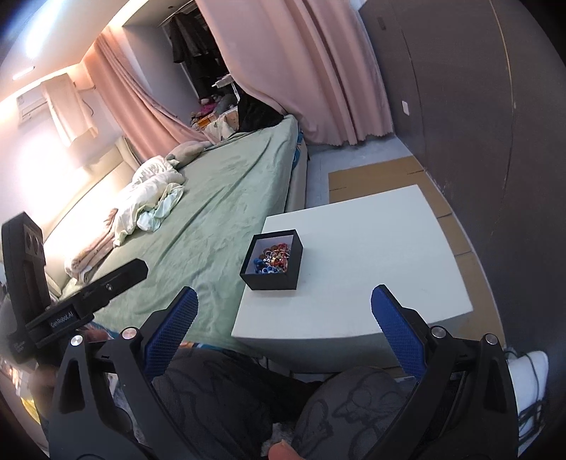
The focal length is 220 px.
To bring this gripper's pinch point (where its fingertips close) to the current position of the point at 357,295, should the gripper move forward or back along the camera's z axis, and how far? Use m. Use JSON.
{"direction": "forward", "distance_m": 0.228}

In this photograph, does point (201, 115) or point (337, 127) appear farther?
point (201, 115)

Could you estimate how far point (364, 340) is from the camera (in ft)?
1.02

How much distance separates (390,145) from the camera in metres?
1.58

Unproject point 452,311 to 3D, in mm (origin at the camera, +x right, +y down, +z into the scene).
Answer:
(268, 135, 246)

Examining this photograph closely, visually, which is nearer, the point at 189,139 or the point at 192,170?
the point at 192,170

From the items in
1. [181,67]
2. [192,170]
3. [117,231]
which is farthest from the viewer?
[181,67]

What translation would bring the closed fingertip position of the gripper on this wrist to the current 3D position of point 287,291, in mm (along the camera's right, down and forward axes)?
(7, 94, 294)

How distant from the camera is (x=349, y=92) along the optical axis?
4.636 feet

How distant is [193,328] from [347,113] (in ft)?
5.72

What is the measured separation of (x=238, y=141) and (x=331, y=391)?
1.67 m

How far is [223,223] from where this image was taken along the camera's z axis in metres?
0.72

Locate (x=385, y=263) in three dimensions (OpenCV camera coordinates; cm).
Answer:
(19.4, 7.0, 38.1)

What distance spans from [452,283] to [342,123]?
5.486 ft

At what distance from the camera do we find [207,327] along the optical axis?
42.1cm

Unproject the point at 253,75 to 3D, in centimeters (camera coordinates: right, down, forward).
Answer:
(-22.7, -116.1, 136.6)

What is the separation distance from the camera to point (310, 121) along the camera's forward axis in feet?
5.58

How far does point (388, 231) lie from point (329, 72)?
147.1 cm

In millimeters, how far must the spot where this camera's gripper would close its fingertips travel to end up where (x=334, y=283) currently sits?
294

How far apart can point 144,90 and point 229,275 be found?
7.372 ft

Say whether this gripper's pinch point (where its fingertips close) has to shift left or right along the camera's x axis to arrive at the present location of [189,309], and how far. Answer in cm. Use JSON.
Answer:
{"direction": "left", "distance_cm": 4.9}

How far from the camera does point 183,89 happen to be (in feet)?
6.84

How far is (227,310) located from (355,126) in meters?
1.72

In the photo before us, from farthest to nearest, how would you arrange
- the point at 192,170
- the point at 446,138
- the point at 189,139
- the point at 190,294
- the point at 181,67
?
the point at 181,67
the point at 189,139
the point at 192,170
the point at 446,138
the point at 190,294

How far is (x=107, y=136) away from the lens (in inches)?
69.93

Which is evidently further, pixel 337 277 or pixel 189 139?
pixel 189 139

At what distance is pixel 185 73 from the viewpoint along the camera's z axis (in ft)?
6.94
